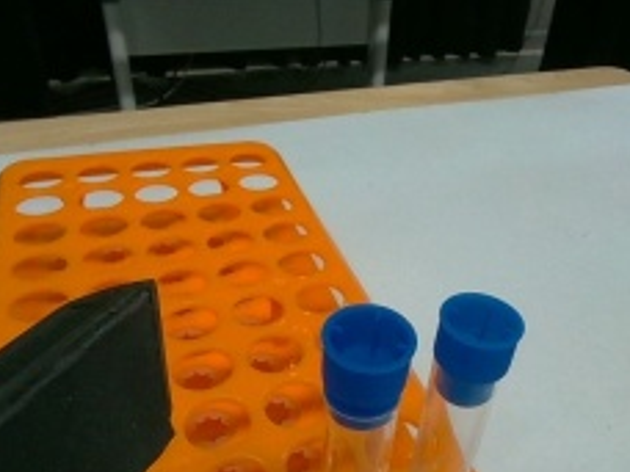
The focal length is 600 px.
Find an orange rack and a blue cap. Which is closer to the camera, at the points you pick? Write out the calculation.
Orange rack: at (189, 219), depth: about 25.0 cm
Blue cap: at (368, 335), depth: about 10.6 cm
Depths: 10.6 < 25.0
Answer: blue cap
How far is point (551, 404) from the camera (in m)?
0.26
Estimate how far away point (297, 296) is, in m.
0.22
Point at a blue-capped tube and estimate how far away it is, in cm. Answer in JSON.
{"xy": [482, 327], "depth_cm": 11.8}
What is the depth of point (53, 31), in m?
1.82
